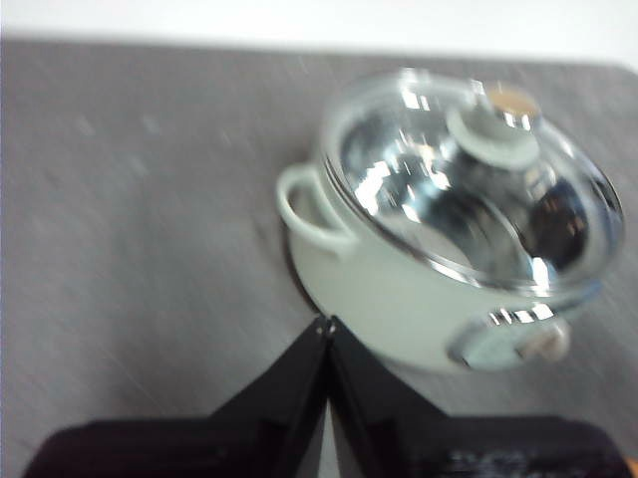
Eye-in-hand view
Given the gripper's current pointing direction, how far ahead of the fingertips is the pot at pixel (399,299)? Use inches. 6.4 inches along the approach axis.
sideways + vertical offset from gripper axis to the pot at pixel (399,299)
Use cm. It's 4.8 centimeters right and 7.2 centimeters down.
